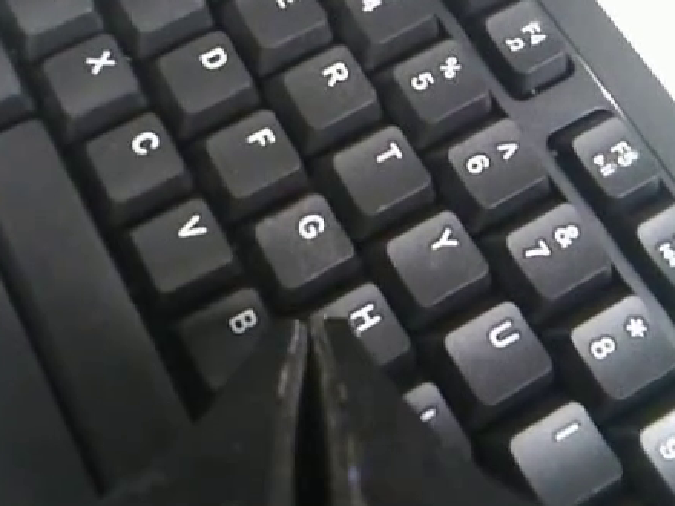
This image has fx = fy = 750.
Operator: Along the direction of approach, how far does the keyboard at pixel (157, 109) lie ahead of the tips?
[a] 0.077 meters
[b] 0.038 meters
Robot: b
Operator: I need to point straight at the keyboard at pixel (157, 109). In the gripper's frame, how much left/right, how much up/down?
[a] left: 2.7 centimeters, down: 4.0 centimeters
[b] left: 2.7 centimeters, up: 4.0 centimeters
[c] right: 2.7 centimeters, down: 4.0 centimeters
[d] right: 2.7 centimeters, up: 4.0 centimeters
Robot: b
